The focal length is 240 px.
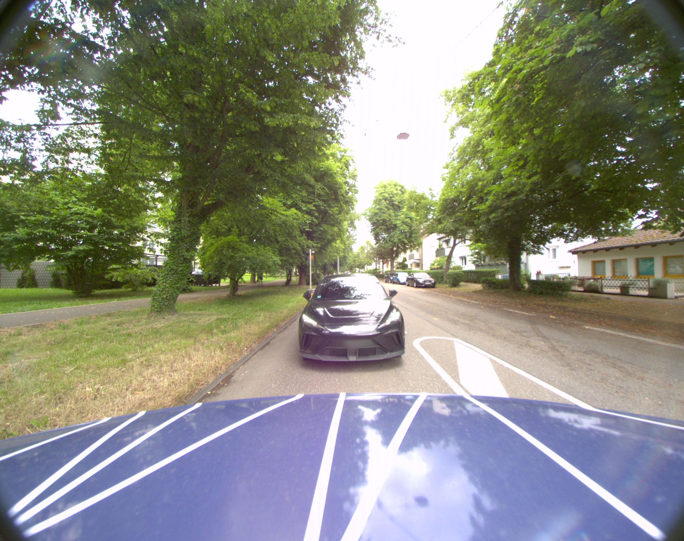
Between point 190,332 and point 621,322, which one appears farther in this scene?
point 621,322

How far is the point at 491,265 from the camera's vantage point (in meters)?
23.5

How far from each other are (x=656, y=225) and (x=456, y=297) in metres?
8.19

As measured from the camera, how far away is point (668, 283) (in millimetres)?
10729

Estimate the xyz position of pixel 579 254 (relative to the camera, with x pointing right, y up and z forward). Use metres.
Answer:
(16.92, 1.33, 17.20)

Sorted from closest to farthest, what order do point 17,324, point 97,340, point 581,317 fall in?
point 97,340 < point 17,324 < point 581,317

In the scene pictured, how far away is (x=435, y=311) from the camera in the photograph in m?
9.56

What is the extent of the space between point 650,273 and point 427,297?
40.6ft

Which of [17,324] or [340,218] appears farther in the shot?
[340,218]

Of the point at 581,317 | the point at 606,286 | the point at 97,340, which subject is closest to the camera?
the point at 97,340

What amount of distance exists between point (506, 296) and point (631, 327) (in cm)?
682

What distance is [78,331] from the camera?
616cm

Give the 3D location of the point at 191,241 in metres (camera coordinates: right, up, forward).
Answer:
(-4.01, 0.82, 6.34)

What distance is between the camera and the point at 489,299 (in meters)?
13.0

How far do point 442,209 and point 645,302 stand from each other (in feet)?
31.9

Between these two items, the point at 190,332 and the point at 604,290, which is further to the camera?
the point at 604,290

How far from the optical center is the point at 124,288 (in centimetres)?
1671

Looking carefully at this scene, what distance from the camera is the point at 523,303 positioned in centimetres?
1158

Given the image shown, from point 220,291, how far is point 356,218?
38.8 metres

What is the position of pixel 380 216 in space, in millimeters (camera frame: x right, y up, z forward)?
(5550, 8521, 36081)

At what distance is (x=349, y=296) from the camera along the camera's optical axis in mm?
6849

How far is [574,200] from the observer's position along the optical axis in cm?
1072

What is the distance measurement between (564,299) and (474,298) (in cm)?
377
